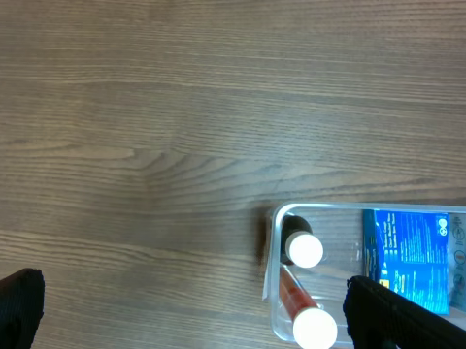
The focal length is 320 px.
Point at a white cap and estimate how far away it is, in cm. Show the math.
Location: (314, 321)
Endpoints: (293, 328), (337, 328)
Span in pixels = 337 − 293 = 44 px
Physical span ≈ 3.4 cm
Distance from the camera = focal length × physical span ÷ span in pixels = 320 × 3.4 ÷ 44 = 24.7 cm
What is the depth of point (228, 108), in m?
0.402
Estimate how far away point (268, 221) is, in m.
0.393
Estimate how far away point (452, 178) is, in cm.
38.4
